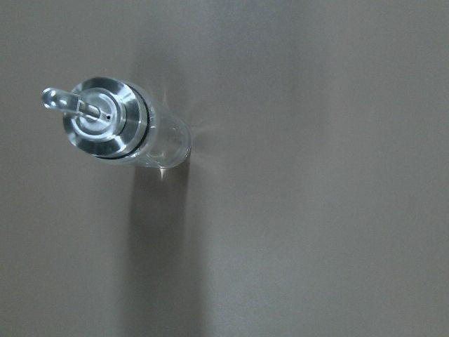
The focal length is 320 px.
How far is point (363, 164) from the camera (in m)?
0.361
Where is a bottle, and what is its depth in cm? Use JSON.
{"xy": [114, 122], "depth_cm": 19.9}
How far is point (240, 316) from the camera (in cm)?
36.6
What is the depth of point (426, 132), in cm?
35.8
